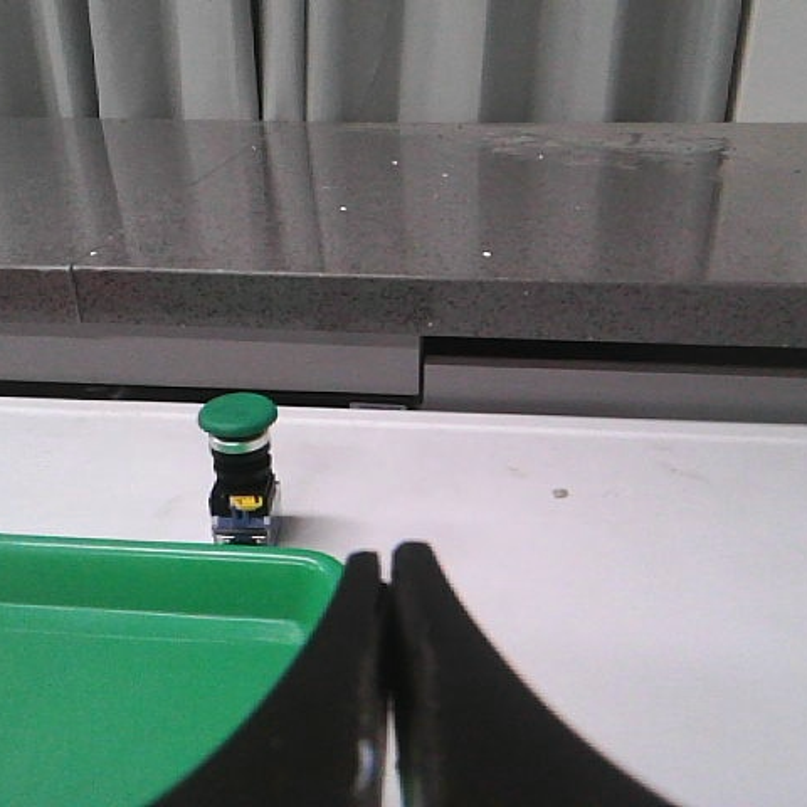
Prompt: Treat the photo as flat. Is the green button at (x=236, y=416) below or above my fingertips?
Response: above

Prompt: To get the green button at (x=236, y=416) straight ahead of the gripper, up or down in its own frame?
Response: down

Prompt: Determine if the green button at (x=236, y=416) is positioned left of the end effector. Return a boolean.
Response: true

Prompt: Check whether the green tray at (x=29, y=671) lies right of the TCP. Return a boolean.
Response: false

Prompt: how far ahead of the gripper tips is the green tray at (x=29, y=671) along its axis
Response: 18.7 centimetres

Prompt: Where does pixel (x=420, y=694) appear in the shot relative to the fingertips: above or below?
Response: below

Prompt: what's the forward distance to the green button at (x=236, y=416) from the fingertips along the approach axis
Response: 26.7 centimetres

